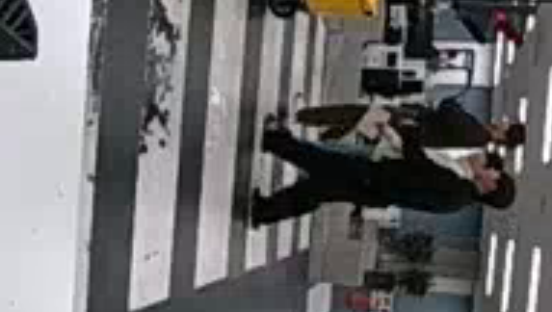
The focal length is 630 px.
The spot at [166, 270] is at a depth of 272cm.
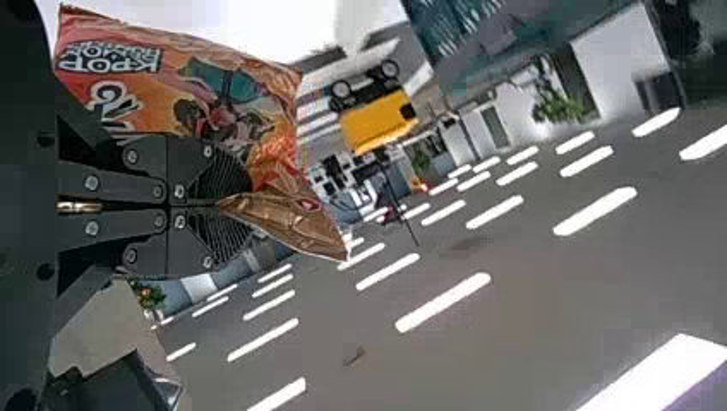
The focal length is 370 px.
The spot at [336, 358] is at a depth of 420cm.
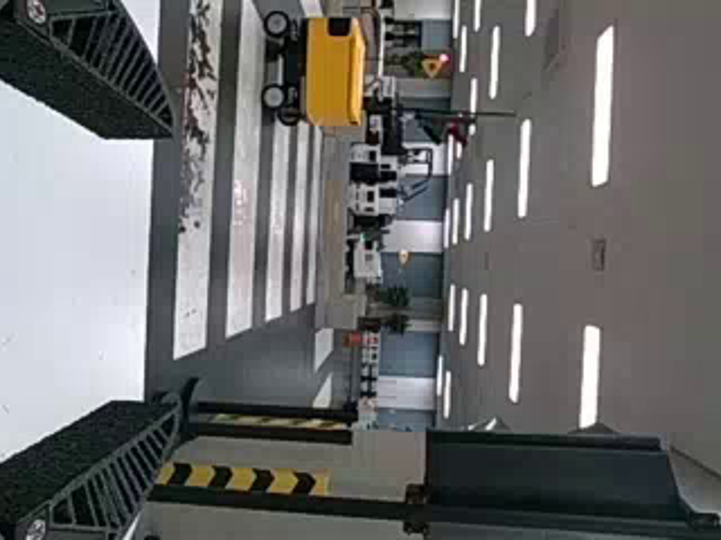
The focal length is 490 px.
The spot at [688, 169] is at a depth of 282cm.
